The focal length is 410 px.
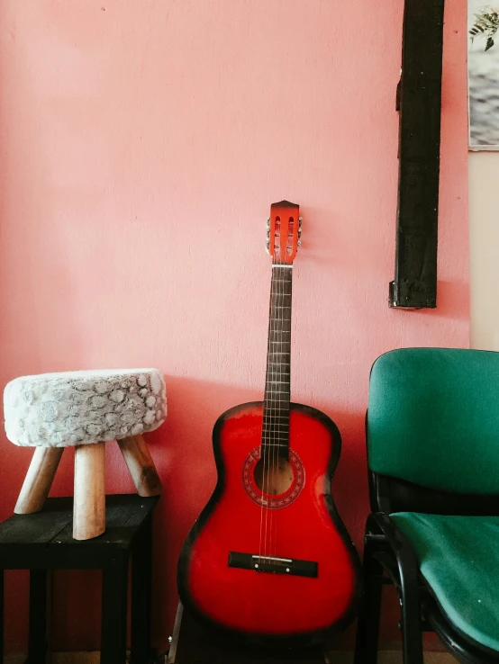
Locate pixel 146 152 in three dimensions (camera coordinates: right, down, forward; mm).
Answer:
(-351, -612, 1408)

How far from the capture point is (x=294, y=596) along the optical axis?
1.02 metres

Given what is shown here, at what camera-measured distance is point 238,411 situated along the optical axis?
1207 millimetres

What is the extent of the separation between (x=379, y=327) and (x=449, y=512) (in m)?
0.58

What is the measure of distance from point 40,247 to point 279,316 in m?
0.85

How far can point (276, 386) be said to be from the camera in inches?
47.0

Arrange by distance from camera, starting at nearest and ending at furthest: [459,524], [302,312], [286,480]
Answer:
[459,524] → [286,480] → [302,312]

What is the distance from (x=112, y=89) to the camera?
1.41m

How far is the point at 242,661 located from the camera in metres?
0.99

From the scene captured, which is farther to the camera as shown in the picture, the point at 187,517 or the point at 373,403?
the point at 187,517

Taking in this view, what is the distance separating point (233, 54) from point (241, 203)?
514 millimetres

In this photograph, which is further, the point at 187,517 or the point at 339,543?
the point at 187,517

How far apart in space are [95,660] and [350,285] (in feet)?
4.87

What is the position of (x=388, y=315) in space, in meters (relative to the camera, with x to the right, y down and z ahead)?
(0.47, -0.06, 1.39)

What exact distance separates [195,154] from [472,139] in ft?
3.11

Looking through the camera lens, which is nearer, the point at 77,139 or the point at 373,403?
the point at 373,403

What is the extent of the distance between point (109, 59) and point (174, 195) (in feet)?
1.70

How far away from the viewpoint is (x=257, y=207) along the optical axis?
1.40m

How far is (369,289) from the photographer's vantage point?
140 centimetres

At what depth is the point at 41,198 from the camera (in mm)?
1403

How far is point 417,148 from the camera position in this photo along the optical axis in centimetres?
131

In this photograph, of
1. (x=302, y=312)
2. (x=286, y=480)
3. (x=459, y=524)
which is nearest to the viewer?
(x=459, y=524)

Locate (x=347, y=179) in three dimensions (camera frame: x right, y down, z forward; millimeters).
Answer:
(333, -520, 1406)
